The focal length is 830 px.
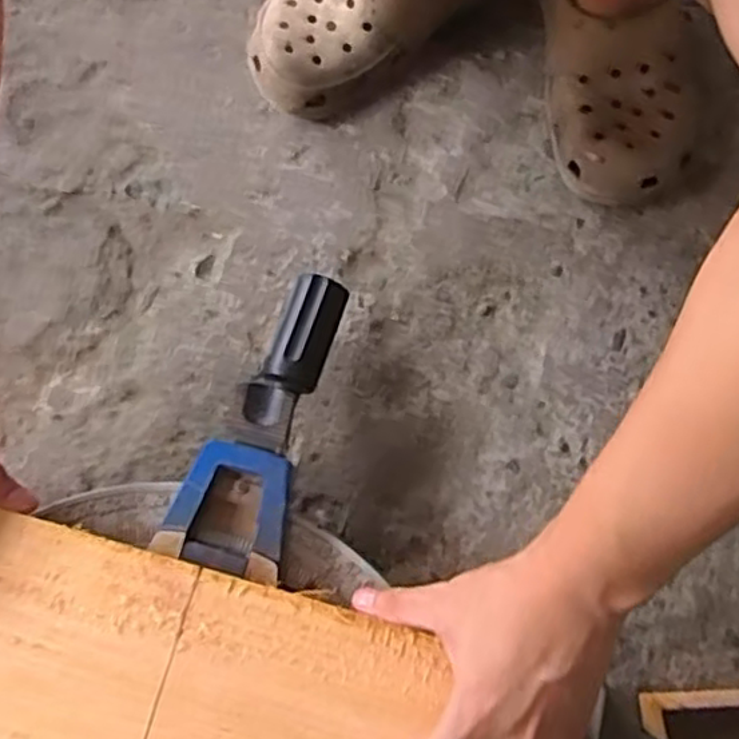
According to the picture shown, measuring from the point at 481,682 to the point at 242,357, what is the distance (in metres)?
0.288

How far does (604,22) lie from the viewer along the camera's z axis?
1.787 feet

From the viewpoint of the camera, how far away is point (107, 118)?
643 mm

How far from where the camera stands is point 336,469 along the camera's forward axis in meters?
0.574

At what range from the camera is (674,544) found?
0.341 meters

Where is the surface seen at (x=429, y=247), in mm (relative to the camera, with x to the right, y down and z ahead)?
(44, -90, 603)

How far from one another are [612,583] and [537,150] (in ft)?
1.180

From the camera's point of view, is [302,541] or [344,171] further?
[344,171]

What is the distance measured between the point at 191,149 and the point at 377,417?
25.6 centimetres

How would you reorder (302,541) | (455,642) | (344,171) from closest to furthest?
1. (455,642)
2. (302,541)
3. (344,171)

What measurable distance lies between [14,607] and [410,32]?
0.476 meters

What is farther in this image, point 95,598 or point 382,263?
point 382,263

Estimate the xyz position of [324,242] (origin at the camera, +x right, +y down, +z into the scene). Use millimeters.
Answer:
(-33, -96, 614)

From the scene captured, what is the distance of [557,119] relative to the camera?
0.595m

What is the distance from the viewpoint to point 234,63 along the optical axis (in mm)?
647

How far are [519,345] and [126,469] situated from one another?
286 mm

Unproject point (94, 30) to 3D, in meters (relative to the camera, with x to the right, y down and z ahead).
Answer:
(-0.223, -0.276, 0.662)

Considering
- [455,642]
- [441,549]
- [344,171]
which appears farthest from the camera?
[344,171]

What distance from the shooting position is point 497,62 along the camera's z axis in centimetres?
64.4

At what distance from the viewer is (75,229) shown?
0.629 meters

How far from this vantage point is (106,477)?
58.0cm

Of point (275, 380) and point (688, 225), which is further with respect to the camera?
point (688, 225)

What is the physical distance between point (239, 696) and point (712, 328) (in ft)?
1.014
